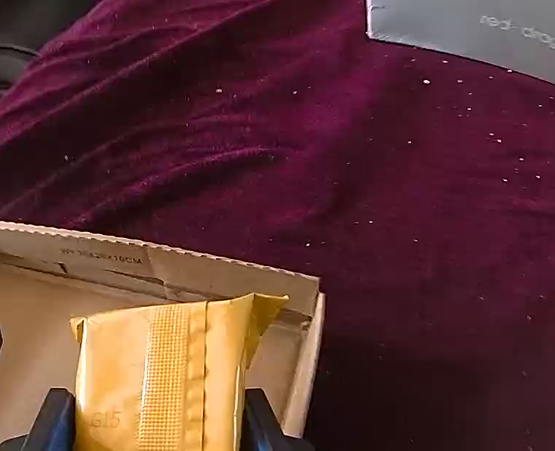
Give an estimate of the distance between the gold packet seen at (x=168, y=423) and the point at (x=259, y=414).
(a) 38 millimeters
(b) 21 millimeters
b
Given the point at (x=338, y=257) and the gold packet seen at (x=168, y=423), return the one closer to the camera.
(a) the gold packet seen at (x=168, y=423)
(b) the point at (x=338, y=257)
a
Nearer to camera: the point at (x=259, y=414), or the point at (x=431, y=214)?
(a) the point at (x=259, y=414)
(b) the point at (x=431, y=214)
a
